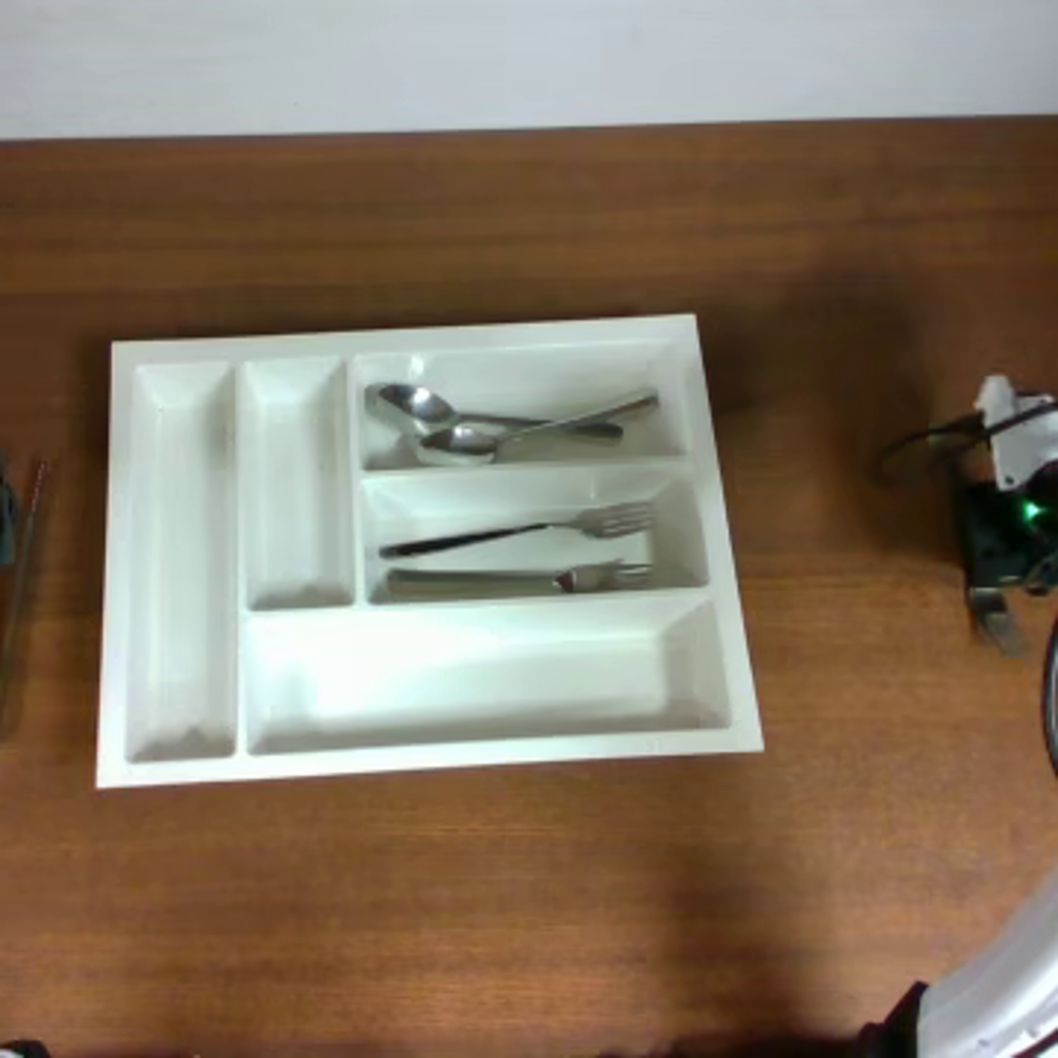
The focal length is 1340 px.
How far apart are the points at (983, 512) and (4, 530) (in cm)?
60.9
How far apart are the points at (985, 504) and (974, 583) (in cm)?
5.2
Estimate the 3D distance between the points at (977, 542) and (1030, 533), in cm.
3.4
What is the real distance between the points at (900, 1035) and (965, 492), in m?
0.349
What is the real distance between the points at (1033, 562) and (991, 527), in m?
0.033
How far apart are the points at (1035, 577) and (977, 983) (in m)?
0.309
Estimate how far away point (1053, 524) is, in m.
0.822
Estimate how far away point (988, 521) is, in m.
0.868
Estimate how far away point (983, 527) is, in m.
0.867
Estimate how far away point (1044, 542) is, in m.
0.831
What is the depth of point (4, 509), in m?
0.739
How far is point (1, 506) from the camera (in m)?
0.736
